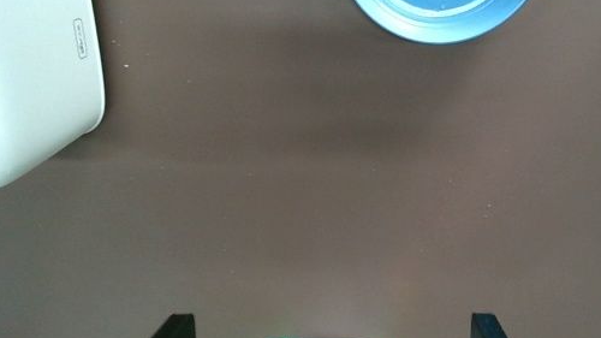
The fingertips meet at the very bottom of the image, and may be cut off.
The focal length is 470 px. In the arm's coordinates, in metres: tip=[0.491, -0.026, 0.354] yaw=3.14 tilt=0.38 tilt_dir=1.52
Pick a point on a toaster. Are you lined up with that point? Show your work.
Toaster: pixel (23, 34)
Where the gripper would land: (360, 49)
Error right in the picture ≈ -0.263 m
Error up in the picture ≈ 0.050 m
Picture right, in the arm's axes = (cos(yaw), sin(yaw)) = (cos(3.14), sin(3.14)) = (-1.000, 0.002)
Picture up, in the arm's axes = (-sin(yaw), cos(yaw)) = (-0.002, -1.000)
Move = error right * picture right + error up * picture up = -0.263 * (-1.000, 0.002) + 0.050 * (-0.002, -1.000) = (0.263, -0.051) m
Goal = tip + move = (0.491, -0.026) + (0.263, -0.051) = (0.754, -0.077) m
Distance to move = sqrt(0.263^2 + (-0.051)^2) = 0.268 m
Lined up (within 0.02 m)? 0.268 >= 0.02, so no
